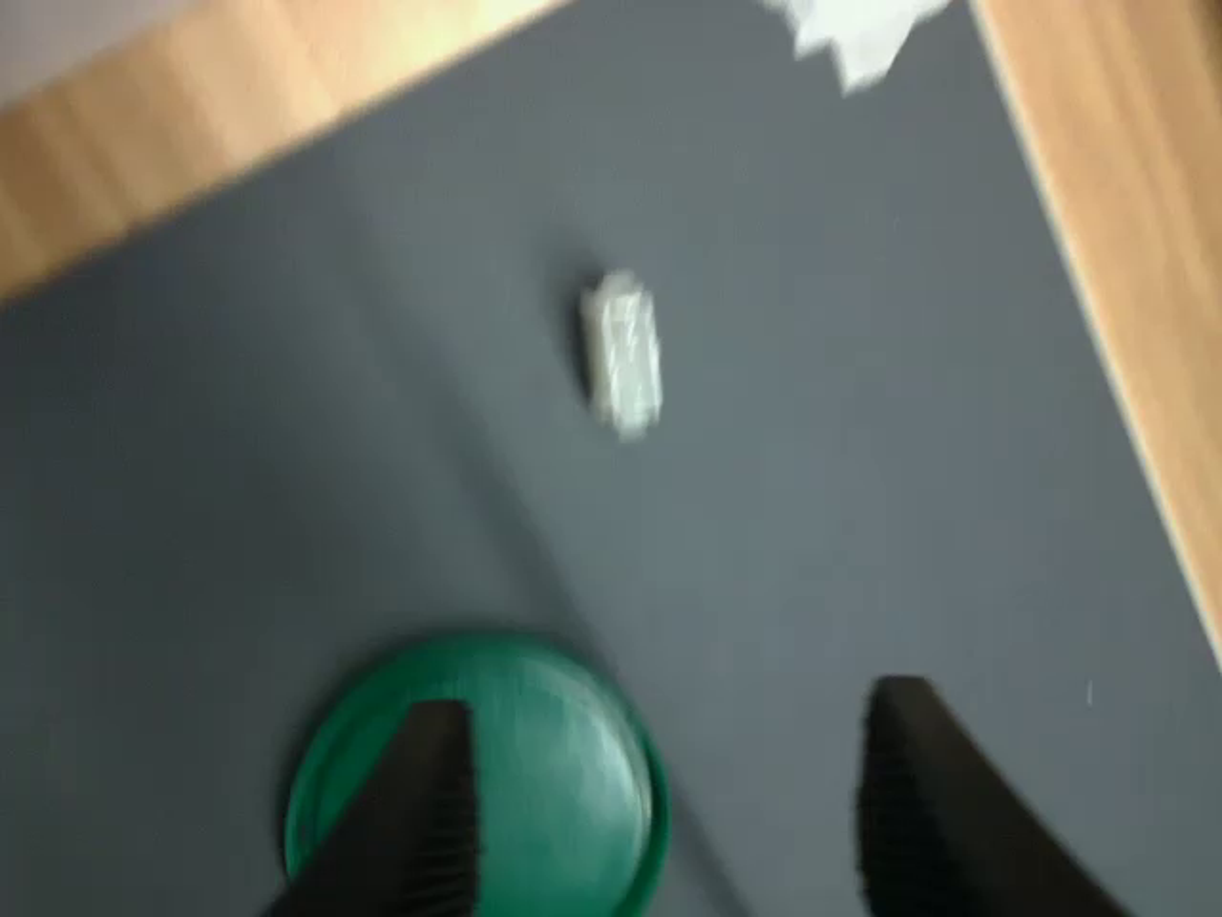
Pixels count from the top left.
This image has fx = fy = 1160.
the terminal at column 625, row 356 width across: 1.6 cm
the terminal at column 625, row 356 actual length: 3.7 cm
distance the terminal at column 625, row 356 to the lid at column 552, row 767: 9.7 cm
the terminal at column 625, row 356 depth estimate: 25.2 cm
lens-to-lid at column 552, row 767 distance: 26.9 cm
